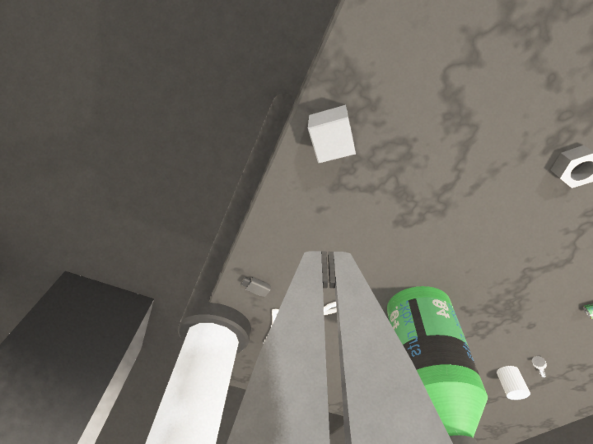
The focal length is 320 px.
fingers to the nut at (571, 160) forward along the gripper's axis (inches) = 4.5
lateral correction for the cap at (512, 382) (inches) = right: 10.3
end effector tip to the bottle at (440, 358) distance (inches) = 8.1
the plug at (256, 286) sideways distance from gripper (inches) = left: 2.5
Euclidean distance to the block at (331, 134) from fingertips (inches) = 4.2
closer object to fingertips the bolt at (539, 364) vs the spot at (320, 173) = spot at (320, 173)
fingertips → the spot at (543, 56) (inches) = 7.9
